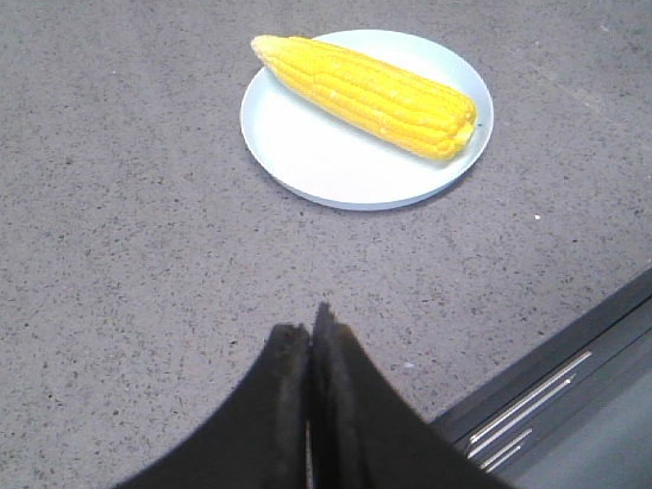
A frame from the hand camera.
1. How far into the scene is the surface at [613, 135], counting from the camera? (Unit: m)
I'd estimate 0.422 metres.
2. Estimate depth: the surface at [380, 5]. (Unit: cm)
Depth: 52.6 centimetres.
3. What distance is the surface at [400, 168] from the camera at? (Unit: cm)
It's roughly 40.4 centimetres from the lens.
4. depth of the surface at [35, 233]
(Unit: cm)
About 39.0 centimetres.
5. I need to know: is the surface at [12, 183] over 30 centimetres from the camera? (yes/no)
Yes
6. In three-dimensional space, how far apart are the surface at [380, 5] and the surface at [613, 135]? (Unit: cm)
~23.2 centimetres
